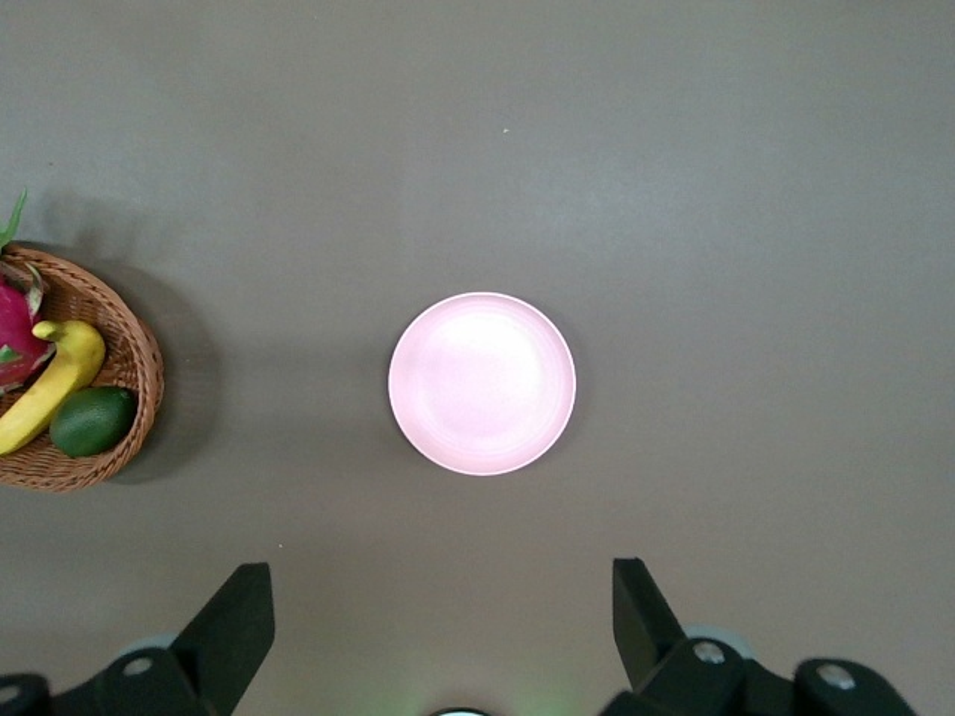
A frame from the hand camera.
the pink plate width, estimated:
7.8 in
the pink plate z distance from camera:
24.6 in
